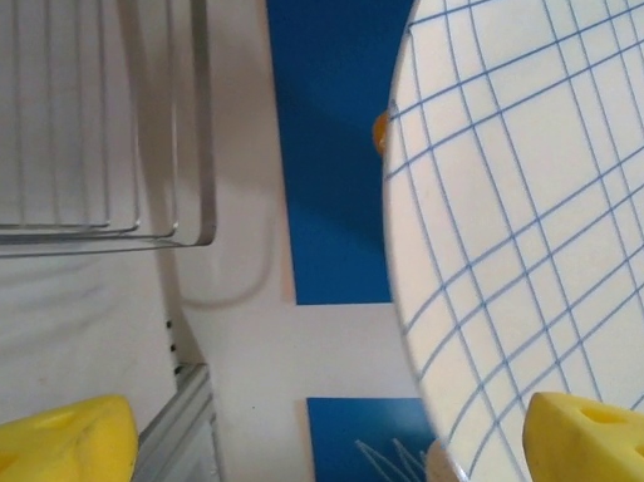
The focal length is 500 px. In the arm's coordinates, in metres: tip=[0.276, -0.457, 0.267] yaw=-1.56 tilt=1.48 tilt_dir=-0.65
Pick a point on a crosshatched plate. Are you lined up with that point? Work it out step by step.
Crosshatched plate: pixel (552, 163)
Where the gripper would land if it went straight down: left of the image
Gap right in the image ≈ 0.047 m
Gap up in the image ≈ 0.082 m
Image right, in the arm's axes = (cos(yaw), sin(yaw)) = (cos(-1.56), sin(-1.56)) = (0.011, -1.000)
Image up, in the arm's axes = (-sin(yaw), cos(yaw)) = (1.000, 0.011)
Move = gap right × image right + gap up × image up = 0.047 × (0.011, -1.000) + 0.082 × (1.000, 0.011) = (0.083, -0.046) m
Target = tip + move = (0.276, -0.457) + (0.083, -0.046) = (0.359, -0.503) m
Length of the move = √(0.083² + (-0.046)²) = 0.095 m
Lined up (within 0.02 m)? 0.095 ≥ 0.02, so no
